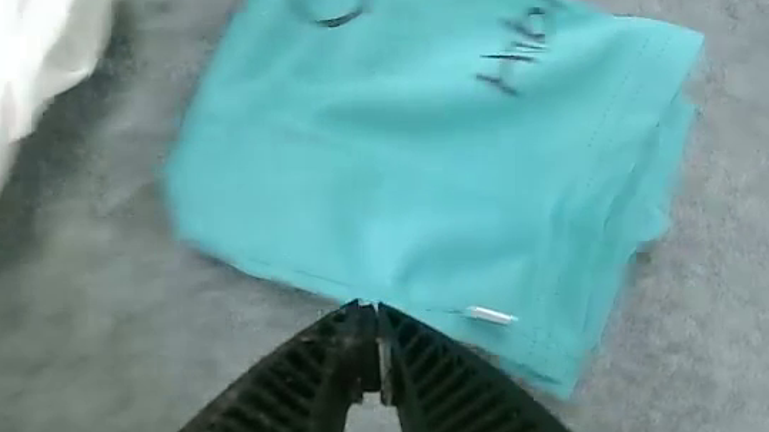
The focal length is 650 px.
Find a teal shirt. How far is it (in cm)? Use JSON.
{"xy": [433, 184], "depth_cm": 22.0}
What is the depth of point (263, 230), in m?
0.204
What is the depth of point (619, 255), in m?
0.238
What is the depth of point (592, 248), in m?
0.235
